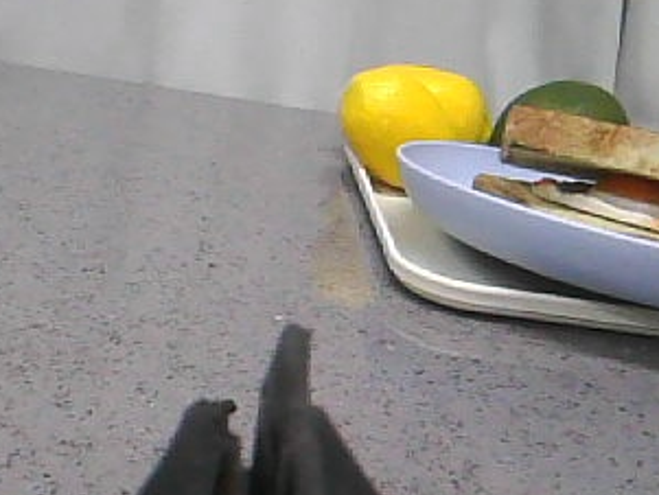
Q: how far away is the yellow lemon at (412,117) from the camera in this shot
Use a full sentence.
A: From the viewpoint of this photo, the yellow lemon at (412,117) is 22.9in away.
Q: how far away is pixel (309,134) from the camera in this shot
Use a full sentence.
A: From the viewpoint of this photo, pixel (309,134) is 28.5in away.
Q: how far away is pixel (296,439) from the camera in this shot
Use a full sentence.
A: From the viewpoint of this photo, pixel (296,439) is 4.2in away.
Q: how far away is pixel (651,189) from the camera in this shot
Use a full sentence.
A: From the viewpoint of this photo, pixel (651,189) is 19.0in away.
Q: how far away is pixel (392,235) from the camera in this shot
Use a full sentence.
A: From the viewpoint of this photo, pixel (392,235) is 21.0in away.
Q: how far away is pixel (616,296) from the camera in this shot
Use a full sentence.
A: From the viewpoint of this photo, pixel (616,296) is 17.3in away.
